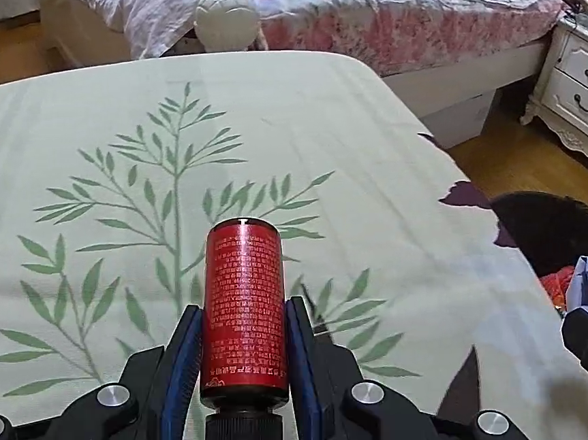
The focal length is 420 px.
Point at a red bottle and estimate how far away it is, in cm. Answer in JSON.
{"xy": [242, 380], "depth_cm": 9.2}
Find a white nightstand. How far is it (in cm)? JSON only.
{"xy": [571, 98], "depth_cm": 130.6}
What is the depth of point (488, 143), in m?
1.435
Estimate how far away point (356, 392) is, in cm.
7.3
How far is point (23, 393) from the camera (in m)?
0.145
